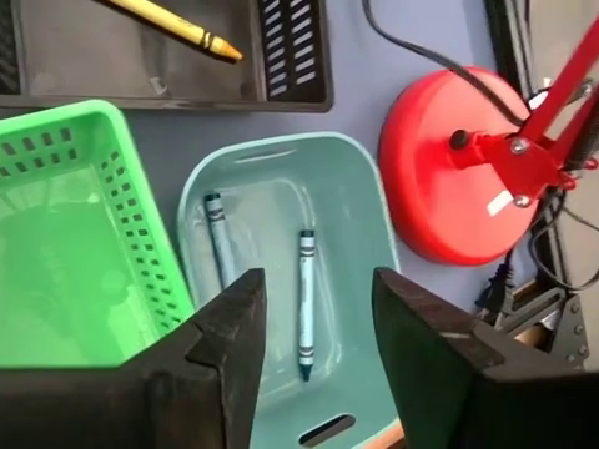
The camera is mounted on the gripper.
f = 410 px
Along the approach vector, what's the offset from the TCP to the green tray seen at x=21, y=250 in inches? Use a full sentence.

To be level with the green tray seen at x=21, y=250, the gripper must still advance 3.0 inches.

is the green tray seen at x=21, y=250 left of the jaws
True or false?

True.

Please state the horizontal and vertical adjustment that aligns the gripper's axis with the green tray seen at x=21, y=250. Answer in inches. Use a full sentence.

In the gripper's frame, pointing the fingers straight at the green tray seen at x=21, y=250 calls for a shift of 5.2 inches left and 0.9 inches down.

